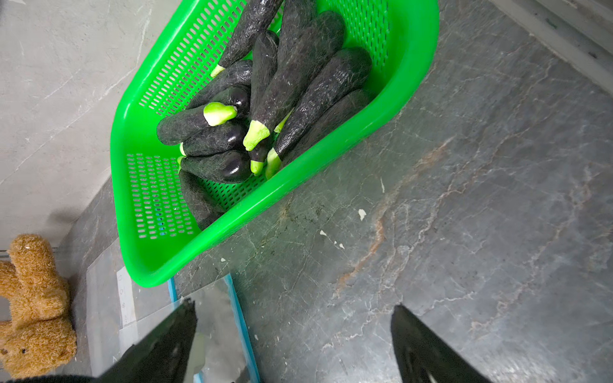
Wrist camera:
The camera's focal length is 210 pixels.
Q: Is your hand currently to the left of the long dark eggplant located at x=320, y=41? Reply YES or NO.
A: YES
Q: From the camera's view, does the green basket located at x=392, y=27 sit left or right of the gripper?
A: right
